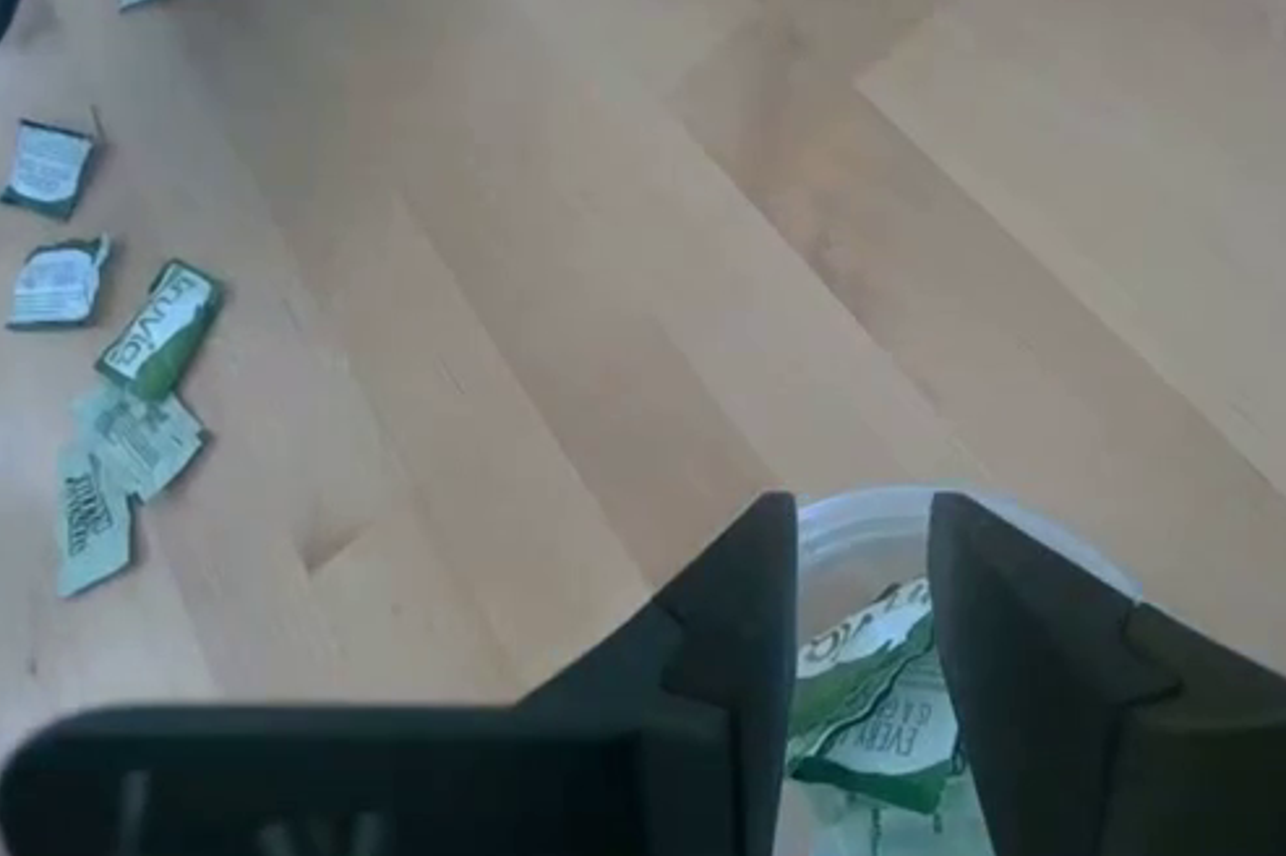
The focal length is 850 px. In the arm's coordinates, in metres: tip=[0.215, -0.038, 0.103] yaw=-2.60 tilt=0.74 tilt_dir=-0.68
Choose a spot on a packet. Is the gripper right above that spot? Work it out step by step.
Packet: pixel (144, 364)
Going straight down, the gripper lands at: (941, 618)
Gap right in the picture: about -0.287 m
Gap up in the picture: about 0.097 m
Picture right, in the arm's axes = (cos(yaw), sin(yaw)) = (cos(-2.60), sin(-2.60)) = (-0.857, -0.516)
Picture up, in the arm's axes = (-sin(yaw), cos(yaw)) = (0.516, -0.857)
Move = gap right * picture right + gap up * picture up = -0.287 * (-0.857, -0.516) + 0.097 * (0.516, -0.857) = (0.296, 0.065) m
Target = tip + move = (0.215, -0.038) + (0.296, 0.065) = (0.511, 0.027) m
Distance to move = sqrt(0.296^2 + 0.065^2) = 0.303 m
Lined up (within 0.02 m)? 0.303 >= 0.02, so no
